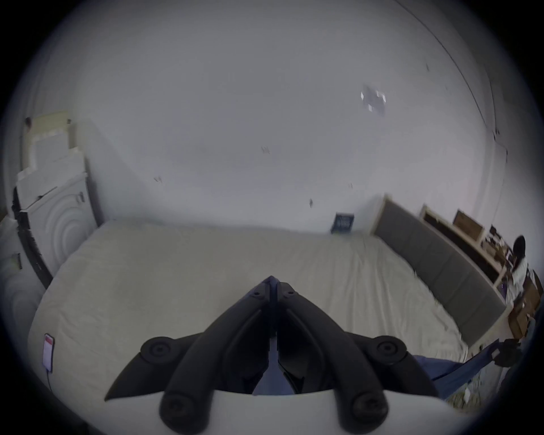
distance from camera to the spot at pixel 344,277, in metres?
approx. 0.681 metres
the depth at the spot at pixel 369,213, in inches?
approx. 44.8 inches
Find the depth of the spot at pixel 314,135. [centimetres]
approx. 82.9 centimetres
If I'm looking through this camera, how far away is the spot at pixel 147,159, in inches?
approx. 28.8 inches
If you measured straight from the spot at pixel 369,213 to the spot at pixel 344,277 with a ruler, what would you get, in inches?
approx. 27.7 inches
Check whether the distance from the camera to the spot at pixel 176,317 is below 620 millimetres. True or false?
true
